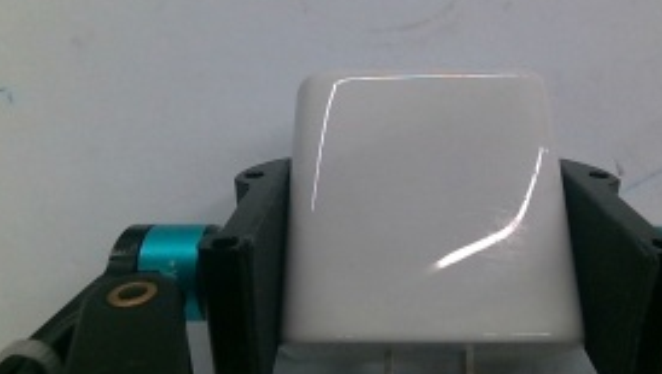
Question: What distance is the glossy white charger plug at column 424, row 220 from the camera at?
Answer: roughly 8.1 centimeters

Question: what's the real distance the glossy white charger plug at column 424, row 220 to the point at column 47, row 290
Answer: roughly 8.1 centimeters

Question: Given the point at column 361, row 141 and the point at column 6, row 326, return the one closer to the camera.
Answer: the point at column 361, row 141

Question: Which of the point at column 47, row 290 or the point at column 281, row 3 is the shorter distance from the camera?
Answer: the point at column 47, row 290

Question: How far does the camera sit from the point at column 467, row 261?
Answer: roughly 7.9 centimeters

